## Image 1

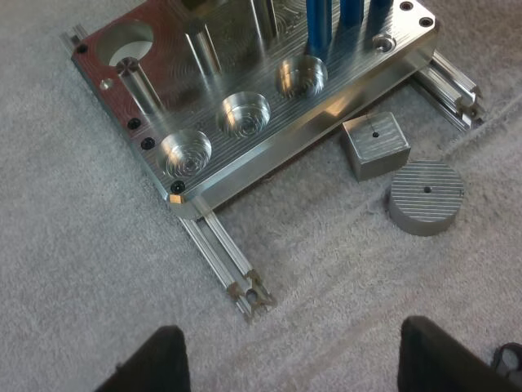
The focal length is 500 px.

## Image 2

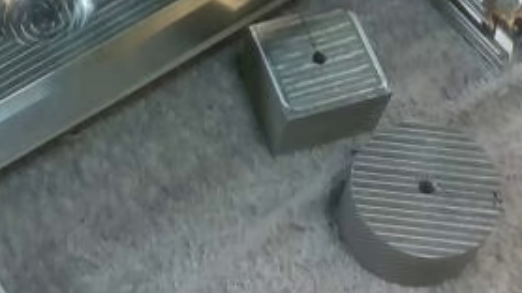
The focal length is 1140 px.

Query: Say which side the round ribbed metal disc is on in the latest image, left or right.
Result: right
